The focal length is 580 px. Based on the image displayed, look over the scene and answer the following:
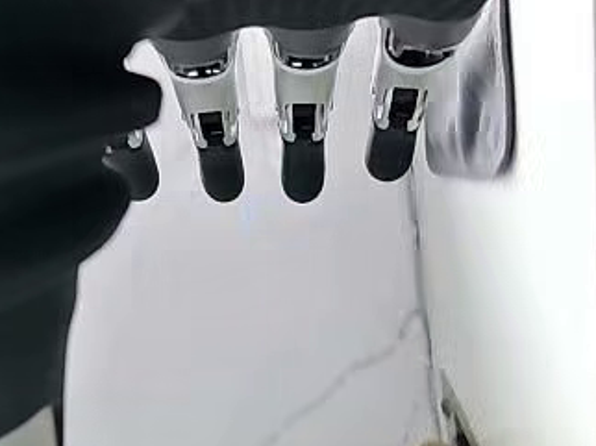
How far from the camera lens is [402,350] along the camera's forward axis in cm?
89.2

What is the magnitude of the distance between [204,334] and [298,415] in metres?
0.204

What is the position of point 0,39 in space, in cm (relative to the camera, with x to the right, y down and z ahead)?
(-2.5, -1.5, 4.8)

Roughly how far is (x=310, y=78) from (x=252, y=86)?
670 mm

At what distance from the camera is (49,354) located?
6.5cm

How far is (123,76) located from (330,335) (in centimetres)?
85.5

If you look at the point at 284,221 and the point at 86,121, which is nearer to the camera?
the point at 86,121

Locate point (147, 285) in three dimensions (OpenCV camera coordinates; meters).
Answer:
(-0.228, 0.096, 0.864)

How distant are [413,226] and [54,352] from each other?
79.6 cm

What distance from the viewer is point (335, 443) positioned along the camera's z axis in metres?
0.937

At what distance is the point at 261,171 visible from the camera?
0.832m

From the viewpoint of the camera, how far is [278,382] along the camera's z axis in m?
0.912

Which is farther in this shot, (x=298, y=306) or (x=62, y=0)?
(x=298, y=306)

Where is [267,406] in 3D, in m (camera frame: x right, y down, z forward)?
(-0.050, 0.295, 0.921)

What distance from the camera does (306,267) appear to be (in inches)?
34.14

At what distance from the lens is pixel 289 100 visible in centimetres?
16.3

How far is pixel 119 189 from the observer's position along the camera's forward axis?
0.071m

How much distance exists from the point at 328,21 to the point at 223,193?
12.2 cm

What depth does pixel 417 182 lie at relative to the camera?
2.622 feet

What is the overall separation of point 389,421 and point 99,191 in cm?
93.3

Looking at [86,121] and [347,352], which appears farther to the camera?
[347,352]
